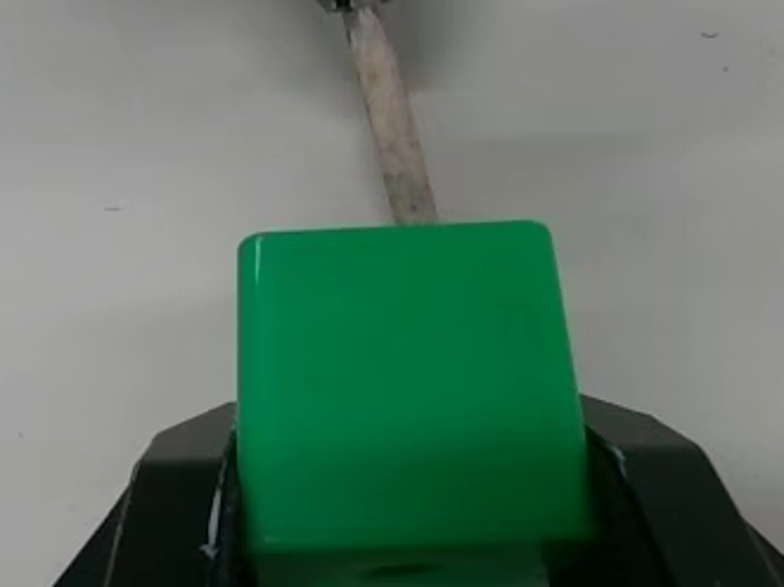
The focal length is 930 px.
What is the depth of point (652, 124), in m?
0.114
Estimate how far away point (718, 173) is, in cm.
11.1
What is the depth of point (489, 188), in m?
0.111
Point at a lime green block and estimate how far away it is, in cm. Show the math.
Location: (410, 413)
Opposite edges: (238, 418), (579, 402)
Span in pixels = √((579 - 238)² + (418 - 402)²) = 341 px
Actual span ≈ 2.7 cm
Depth = focal length · actual span / span in pixels = 930 · 2.7 / 341 = 7.4 cm
